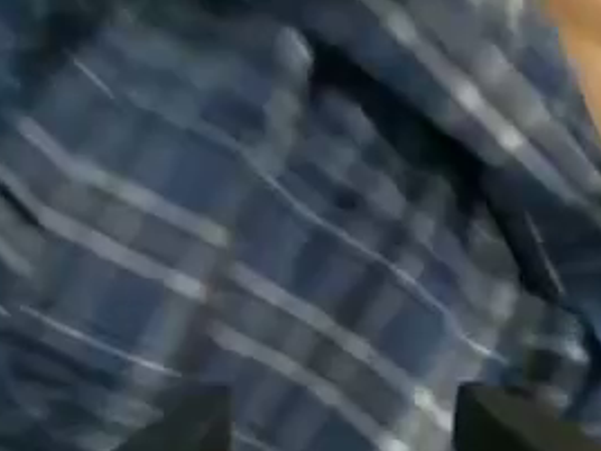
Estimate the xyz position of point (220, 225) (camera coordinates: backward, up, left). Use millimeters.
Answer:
(-225, 0, 25)

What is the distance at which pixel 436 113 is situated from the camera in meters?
0.235

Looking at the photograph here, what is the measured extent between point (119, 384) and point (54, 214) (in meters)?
0.058

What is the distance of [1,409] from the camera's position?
10.95 inches

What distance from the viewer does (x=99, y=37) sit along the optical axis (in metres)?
0.253

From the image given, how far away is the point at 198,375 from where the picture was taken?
22.8cm

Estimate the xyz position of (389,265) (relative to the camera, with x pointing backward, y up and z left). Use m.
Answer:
(-0.232, -0.013, -0.028)

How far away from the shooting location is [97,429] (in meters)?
0.239

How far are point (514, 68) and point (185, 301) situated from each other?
0.433 feet

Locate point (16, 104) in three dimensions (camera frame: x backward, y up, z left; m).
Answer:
(-0.260, 0.043, 0.101)

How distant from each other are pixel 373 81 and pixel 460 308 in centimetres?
7.8

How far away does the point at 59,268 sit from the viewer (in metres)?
0.221

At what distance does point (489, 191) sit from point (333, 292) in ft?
0.220

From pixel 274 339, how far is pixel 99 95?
3.86 inches

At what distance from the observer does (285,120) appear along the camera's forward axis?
0.224 metres

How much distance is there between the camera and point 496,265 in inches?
9.96

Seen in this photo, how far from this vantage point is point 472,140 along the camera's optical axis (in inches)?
9.42

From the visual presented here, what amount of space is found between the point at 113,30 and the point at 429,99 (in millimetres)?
109
